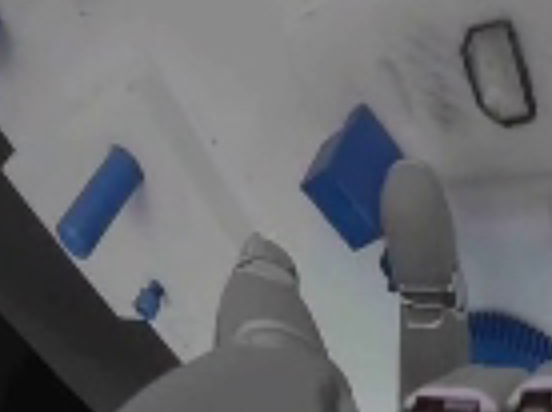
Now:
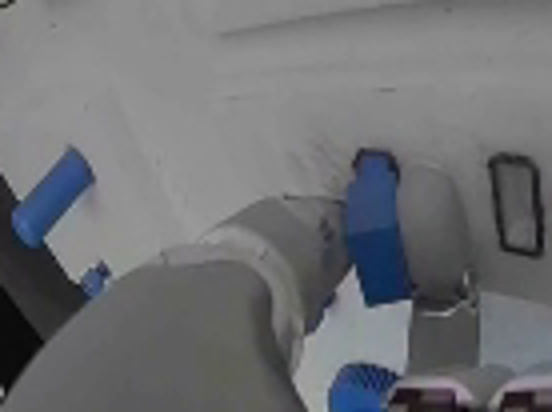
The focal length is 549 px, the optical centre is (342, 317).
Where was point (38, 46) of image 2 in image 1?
[66, 47]
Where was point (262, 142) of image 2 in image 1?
[349, 62]
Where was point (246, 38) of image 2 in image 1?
out of view
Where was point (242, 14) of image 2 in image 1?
out of view
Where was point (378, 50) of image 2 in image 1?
out of view
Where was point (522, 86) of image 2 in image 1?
out of view
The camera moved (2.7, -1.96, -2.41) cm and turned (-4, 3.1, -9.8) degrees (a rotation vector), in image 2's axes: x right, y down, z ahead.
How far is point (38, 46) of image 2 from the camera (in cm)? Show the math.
Match in image 1: (66, 47)
Lens distortion: too large to triangulate
Depth ≈ 18.0 cm
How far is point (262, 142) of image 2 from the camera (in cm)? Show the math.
Match in image 1: (349, 62)
Lens distortion: too large to triangulate
Depth ≈ 15.2 cm
